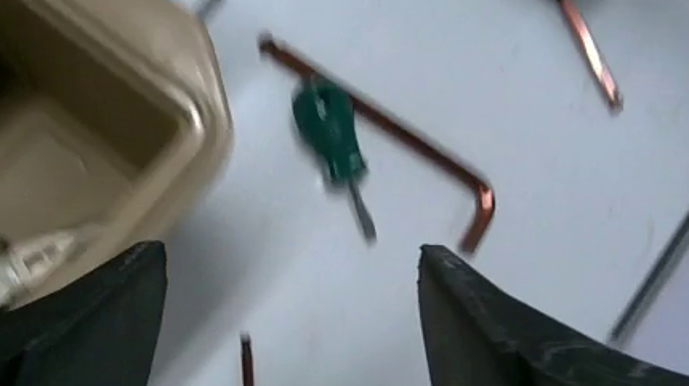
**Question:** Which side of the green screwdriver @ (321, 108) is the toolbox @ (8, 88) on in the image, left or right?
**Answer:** Left.

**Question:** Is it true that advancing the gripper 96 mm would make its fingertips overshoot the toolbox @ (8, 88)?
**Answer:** No.

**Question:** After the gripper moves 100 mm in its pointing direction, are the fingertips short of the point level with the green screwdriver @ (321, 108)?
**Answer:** Yes.

